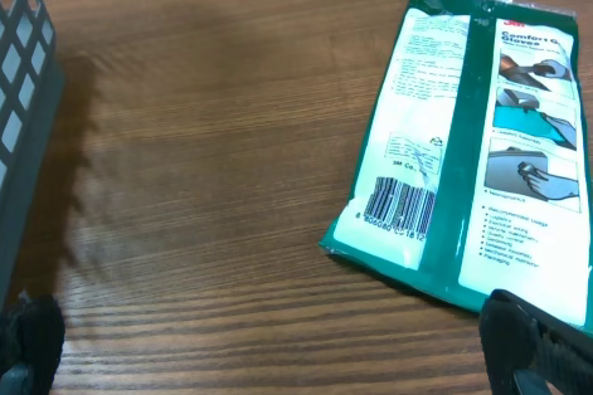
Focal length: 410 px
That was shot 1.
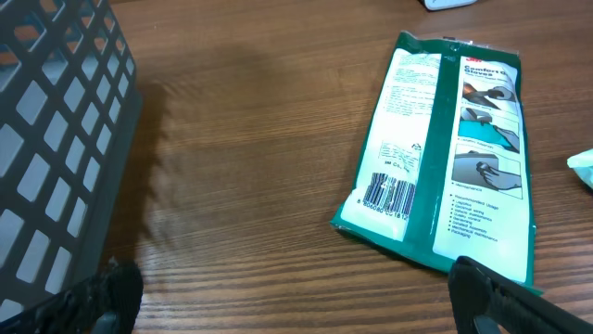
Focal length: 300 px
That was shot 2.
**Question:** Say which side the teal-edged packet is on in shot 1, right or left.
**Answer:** right

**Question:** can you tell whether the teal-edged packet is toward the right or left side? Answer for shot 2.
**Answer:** right

